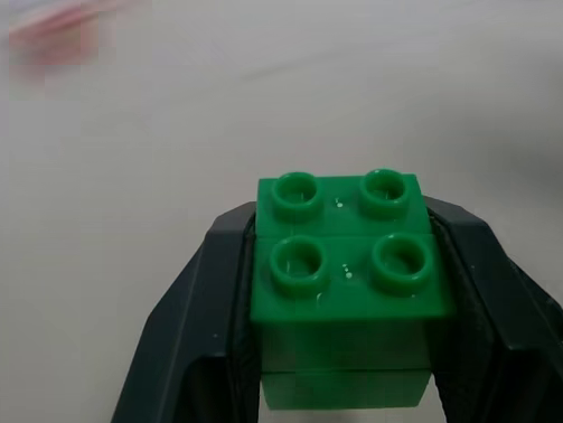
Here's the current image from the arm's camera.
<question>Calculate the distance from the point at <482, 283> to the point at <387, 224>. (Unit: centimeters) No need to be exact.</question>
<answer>2 cm</answer>
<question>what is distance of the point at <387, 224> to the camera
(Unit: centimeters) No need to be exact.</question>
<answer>8 cm</answer>
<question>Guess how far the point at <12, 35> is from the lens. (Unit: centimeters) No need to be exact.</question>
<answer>35 cm</answer>
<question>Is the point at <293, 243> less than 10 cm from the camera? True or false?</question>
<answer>true</answer>
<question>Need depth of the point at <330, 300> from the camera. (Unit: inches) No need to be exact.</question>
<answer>3 in</answer>
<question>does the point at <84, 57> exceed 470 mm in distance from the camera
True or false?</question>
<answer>false</answer>
